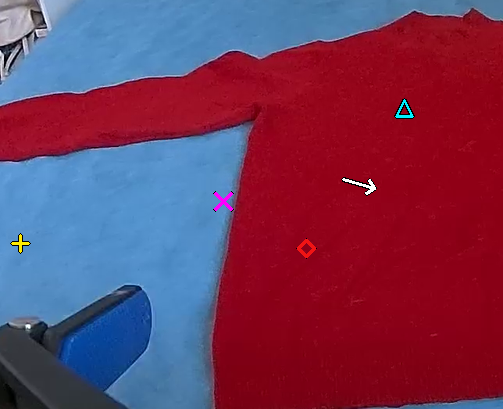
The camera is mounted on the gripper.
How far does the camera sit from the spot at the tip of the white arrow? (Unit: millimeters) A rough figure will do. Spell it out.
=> five hundred six millimetres
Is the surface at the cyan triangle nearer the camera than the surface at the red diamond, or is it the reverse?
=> the surface at the red diamond
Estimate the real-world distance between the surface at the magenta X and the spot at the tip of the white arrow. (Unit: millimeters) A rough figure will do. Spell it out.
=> one hundred thirty-seven millimetres
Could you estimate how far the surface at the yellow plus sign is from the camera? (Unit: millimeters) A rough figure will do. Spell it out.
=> five hundred thirty-two millimetres
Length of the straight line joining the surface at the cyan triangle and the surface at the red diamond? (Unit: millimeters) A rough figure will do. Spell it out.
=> two hundred sixteen millimetres
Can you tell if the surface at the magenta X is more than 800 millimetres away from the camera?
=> no
